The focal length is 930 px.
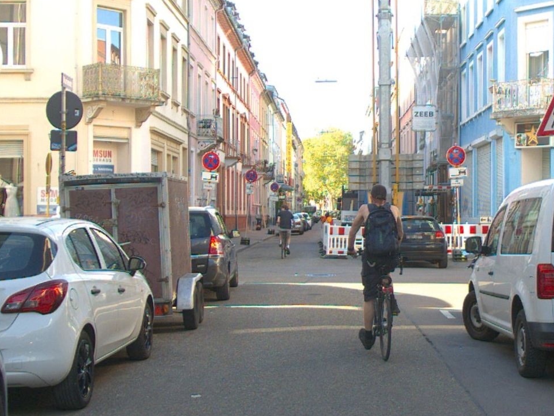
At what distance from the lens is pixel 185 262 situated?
1292 centimetres

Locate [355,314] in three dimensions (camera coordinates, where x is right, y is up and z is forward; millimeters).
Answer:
(1156, -1495, 13667)

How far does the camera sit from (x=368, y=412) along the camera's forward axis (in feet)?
23.2

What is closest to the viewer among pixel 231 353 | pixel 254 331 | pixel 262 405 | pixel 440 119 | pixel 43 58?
pixel 262 405

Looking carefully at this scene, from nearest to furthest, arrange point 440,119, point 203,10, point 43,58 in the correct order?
1. point 43,58
2. point 440,119
3. point 203,10

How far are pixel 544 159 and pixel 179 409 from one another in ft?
81.2

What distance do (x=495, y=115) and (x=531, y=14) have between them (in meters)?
3.31

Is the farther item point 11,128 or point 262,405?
point 11,128

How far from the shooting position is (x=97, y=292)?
25.7ft

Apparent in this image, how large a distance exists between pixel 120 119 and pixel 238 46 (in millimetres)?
30887

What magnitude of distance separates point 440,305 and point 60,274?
29.8ft

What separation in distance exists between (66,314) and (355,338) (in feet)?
15.4

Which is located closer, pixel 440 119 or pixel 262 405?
pixel 262 405

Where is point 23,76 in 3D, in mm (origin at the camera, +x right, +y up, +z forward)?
(-7722, 3824, 28994)

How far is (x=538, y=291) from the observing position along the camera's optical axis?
839cm

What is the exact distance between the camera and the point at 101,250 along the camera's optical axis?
8.53m

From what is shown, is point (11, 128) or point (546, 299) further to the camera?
point (11, 128)

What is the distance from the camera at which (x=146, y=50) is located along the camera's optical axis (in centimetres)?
3084

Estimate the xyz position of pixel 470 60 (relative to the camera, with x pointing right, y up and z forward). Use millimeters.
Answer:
(8084, 5899, 38293)

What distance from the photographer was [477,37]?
3636 centimetres

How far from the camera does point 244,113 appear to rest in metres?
64.9

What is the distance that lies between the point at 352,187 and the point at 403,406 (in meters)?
32.2

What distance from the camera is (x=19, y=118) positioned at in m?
29.0
